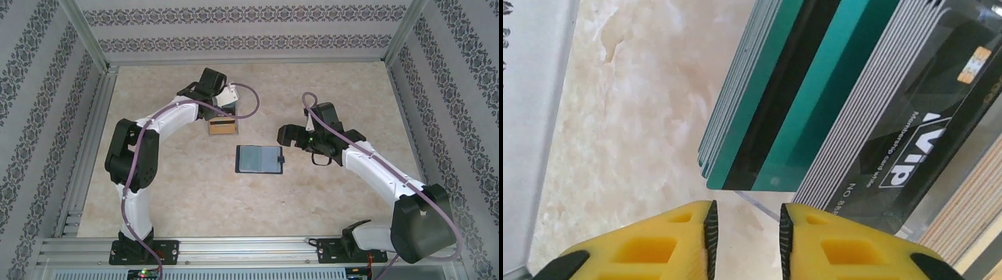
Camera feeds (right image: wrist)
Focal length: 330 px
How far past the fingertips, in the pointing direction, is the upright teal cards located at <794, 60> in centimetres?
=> 2.9
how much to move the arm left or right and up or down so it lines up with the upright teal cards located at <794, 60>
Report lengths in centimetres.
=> right 1.4 and up 3.7
